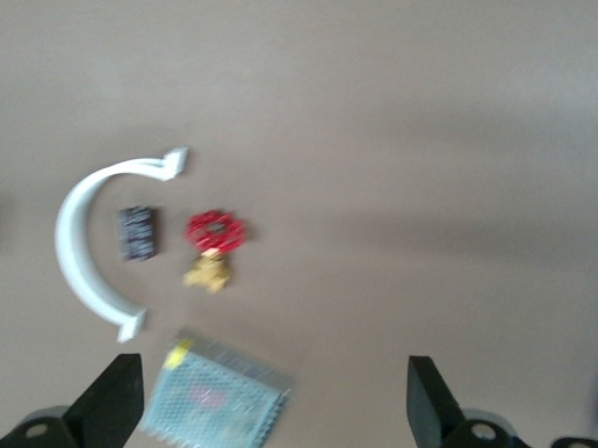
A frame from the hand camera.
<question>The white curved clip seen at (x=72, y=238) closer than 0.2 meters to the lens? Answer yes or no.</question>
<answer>no</answer>
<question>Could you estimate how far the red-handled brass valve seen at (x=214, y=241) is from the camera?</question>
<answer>0.391 meters</answer>
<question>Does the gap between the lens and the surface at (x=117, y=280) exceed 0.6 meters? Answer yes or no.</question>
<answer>no</answer>
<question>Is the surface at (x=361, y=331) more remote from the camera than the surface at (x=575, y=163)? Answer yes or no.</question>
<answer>yes</answer>
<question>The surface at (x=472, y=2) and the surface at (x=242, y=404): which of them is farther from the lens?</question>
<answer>the surface at (x=242, y=404)</answer>
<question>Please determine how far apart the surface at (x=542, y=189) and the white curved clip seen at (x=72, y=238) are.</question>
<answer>0.441 meters</answer>
